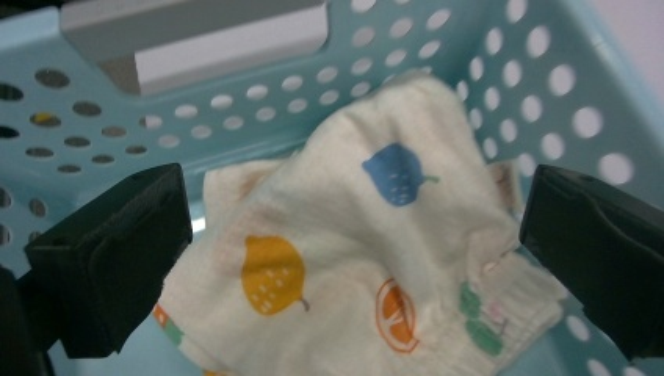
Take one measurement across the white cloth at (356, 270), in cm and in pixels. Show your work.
Physical span: about 15.1 cm
Endpoints: (186, 356), (518, 190)
Span in pixels = sqrt((518 - 186)^2 + (356 - 190)^2) = 371 px
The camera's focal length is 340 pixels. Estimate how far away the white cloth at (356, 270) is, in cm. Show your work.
Depth = focal length * physical span / span in pixels = 340 * 15.1 / 371 = 13.8 cm
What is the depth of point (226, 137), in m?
0.17
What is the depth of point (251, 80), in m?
0.14
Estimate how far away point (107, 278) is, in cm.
5.9
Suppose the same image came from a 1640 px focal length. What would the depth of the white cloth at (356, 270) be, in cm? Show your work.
Depth = focal length * physical span / span in pixels = 1640 * 15.1 / 371 = 66.7 cm
